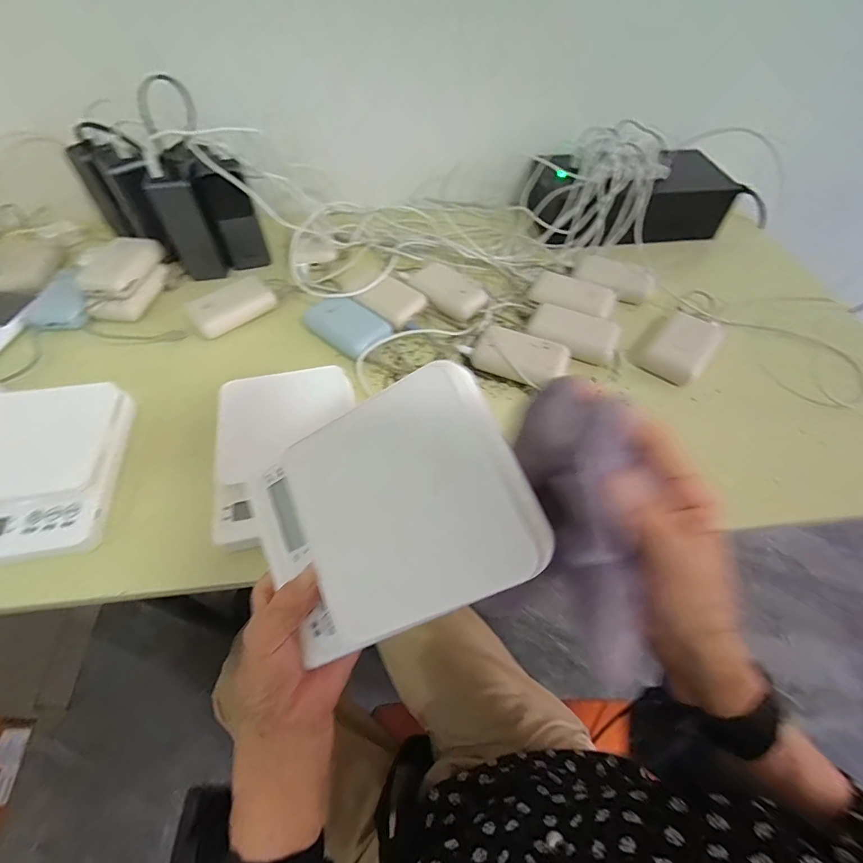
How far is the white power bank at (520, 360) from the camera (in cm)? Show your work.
Edges: (476, 344), (567, 373)
Actual size ~ 10.9 cm
Apparent size = sqrt((567 - 476)**2 + (373 - 344)**2) = 96 px
Focal length ~ 420 px
Distance = focal length * actual size / apparent size = 420 * 10.9 / 96 = 47.7 cm
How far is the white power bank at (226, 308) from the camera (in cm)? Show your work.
Edges: (192, 325), (269, 287)
Actual size ~ 11.0 cm
Apparent size = sqrt((269 - 192)**2 + (325 - 287)**2) = 86 px
Distance = focal length * actual size / apparent size = 420 * 11.0 / 86 = 53.7 cm
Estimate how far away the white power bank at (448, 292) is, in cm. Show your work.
Edges: (420, 269), (478, 312)
Actual size ~ 9.4 cm
Apparent size = sqrt((478 - 420)**2 + (312 - 269)**2) = 72 px
Distance = focal length * actual size / apparent size = 420 * 9.4 / 72 = 54.8 cm
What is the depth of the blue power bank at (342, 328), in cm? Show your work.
Edges: (316, 303), (374, 344)
Actual size ~ 8.7 cm
Apparent size = sqrt((374 - 316)**2 + (344 - 303)**2) = 71 px
Distance = focal length * actual size / apparent size = 420 * 8.7 / 71 = 51.5 cm
